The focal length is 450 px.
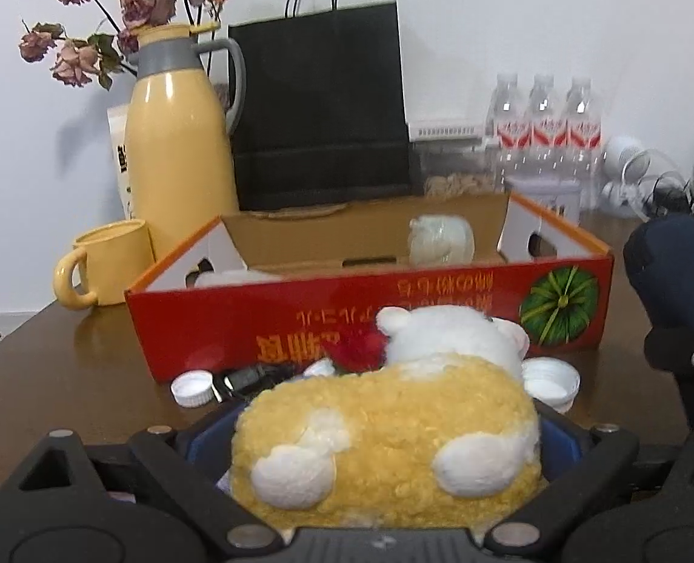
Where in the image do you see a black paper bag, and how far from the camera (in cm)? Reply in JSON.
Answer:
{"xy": [322, 107], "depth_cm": 59.9}

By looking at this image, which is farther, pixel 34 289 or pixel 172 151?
pixel 34 289

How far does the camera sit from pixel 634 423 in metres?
0.207

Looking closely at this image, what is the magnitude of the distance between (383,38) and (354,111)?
0.110 metres

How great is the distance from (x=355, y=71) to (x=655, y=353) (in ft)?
1.764

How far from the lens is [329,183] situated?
0.631m

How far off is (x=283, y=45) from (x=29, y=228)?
0.722 meters

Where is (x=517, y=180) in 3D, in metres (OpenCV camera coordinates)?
(0.244, -0.148, 0.610)

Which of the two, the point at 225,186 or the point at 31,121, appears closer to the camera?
the point at 225,186

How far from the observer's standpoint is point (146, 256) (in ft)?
1.620

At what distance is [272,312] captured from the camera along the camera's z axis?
27.7 cm

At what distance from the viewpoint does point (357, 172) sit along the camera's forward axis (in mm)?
619

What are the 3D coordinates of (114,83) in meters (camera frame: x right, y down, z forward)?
(-0.446, -0.372, 0.716)

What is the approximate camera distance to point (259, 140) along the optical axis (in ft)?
2.061

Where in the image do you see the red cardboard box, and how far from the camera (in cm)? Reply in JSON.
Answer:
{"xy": [326, 312], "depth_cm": 27.6}

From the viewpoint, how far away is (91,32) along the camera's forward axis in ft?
2.222

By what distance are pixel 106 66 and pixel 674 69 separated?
0.939 metres

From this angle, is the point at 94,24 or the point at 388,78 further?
the point at 94,24

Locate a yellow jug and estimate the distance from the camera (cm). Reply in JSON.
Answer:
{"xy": [176, 161], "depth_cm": 49.6}

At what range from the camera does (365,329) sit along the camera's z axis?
27.9 cm
